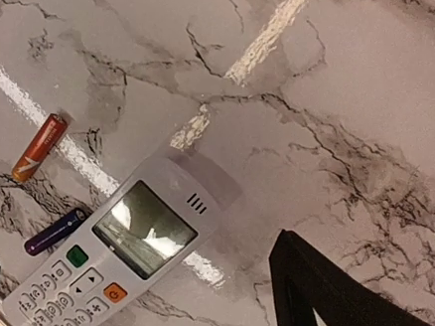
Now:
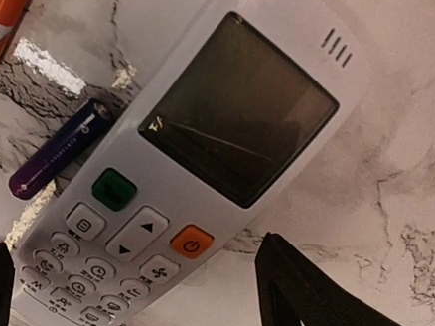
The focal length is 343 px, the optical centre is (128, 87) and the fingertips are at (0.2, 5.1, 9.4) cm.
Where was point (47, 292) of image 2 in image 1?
[33, 311]
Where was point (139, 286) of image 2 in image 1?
[85, 315]
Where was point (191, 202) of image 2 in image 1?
[115, 270]
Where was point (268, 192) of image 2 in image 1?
[156, 273]
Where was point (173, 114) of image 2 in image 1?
[109, 223]
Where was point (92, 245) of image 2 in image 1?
[62, 285]
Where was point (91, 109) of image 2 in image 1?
[74, 213]
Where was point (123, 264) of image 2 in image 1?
[77, 299]
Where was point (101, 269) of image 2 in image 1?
[65, 300]
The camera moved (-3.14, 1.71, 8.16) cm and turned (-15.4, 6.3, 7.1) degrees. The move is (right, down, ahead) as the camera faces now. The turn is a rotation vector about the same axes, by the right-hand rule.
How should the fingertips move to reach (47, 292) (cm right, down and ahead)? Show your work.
Match in image 1: (33, 311)
Lens distortion: too large to triangulate
Depth ~ 10.0 cm
Right of the camera ~ -2.8 cm
Down from the camera ~ 7.0 cm
Offset = (right, down, depth) - fingertips = (-2.8, 7.0, 10.0) - (0.2, 5.1, 9.4) = (-3.0, 1.9, 0.6) cm
Is that point where the fingertips would close? no
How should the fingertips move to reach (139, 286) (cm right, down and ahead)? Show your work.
Match in image 1: (85, 315)
Lens distortion: too large to triangulate
Depth ~ 9.2 cm
Right of the camera ~ 0.3 cm
Down from the camera ~ 6.0 cm
Offset = (right, down, depth) - fingertips = (0.3, 6.0, 9.2) - (0.2, 5.1, 9.4) = (0.1, 0.9, -0.2) cm
Is that point where the fingertips would close? yes
